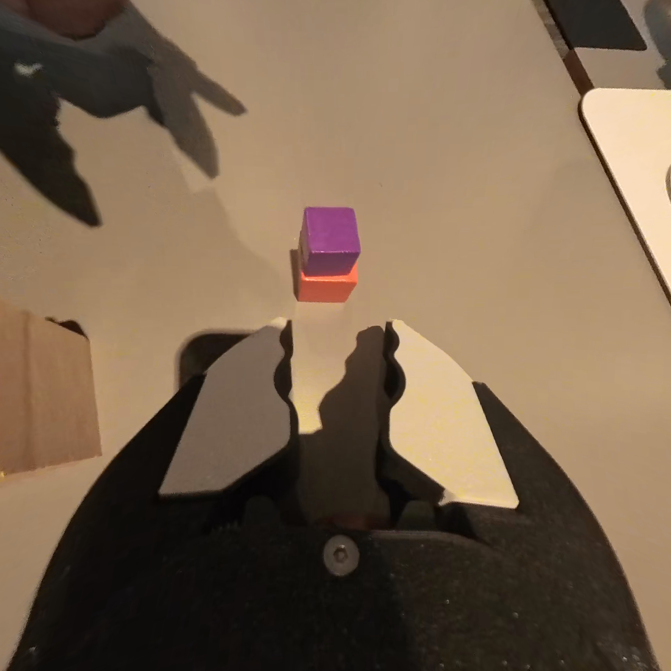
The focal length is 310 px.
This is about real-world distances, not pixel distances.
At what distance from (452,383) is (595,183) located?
0.244 m

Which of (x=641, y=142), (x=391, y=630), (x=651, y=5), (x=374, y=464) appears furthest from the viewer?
(x=651, y=5)

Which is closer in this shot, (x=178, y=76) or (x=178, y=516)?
(x=178, y=516)

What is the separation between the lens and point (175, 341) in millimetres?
141

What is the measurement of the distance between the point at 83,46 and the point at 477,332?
270 mm

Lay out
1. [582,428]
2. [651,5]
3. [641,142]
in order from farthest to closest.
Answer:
[651,5] > [641,142] > [582,428]

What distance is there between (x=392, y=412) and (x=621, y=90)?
0.362 meters

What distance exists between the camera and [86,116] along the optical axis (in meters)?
0.162

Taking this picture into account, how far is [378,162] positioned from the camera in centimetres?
19.2

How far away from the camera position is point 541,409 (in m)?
0.167

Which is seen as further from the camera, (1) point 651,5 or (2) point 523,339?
(1) point 651,5

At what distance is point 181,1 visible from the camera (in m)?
0.195

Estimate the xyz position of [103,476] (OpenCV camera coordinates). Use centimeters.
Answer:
(-4.8, 2.9, 6.3)

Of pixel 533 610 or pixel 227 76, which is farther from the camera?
pixel 227 76

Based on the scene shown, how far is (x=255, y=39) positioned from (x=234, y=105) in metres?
0.057

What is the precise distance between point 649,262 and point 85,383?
1.123 feet

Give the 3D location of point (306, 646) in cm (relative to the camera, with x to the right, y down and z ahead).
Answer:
(-0.4, 4.1, 3.9)

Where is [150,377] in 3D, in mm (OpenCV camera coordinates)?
(-81, 19, 135)

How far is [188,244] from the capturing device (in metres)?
0.155

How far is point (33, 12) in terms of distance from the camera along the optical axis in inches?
4.80

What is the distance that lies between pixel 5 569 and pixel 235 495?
0.388 feet

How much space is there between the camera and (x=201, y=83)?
0.596 feet

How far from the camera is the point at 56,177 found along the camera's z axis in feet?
0.495
